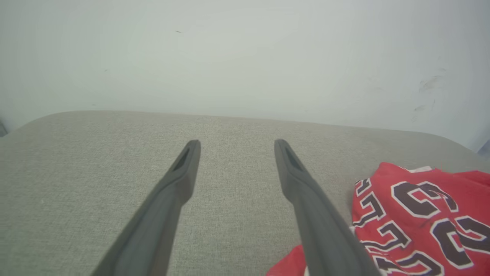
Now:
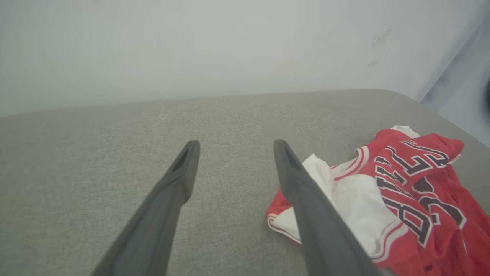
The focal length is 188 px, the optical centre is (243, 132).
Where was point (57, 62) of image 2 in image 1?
[136, 75]
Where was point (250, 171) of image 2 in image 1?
hidden
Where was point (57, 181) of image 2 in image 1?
[129, 162]
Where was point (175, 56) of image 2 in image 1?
[230, 82]
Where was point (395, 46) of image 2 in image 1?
[444, 93]
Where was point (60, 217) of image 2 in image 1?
[128, 190]
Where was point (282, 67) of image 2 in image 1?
[325, 102]
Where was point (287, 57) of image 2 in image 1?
[331, 92]
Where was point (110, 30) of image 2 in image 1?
[184, 54]
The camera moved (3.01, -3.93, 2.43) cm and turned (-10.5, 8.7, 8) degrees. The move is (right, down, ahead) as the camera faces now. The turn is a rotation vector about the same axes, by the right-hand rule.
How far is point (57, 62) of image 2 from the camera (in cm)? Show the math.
Same point in image 1: (136, 75)
Lens distortion: too large to triangulate
Depth by eye ≈ 41.8 cm
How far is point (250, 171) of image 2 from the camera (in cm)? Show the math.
Same point in image 1: hidden, so can't triangulate
Depth by eye ≈ 25.7 cm
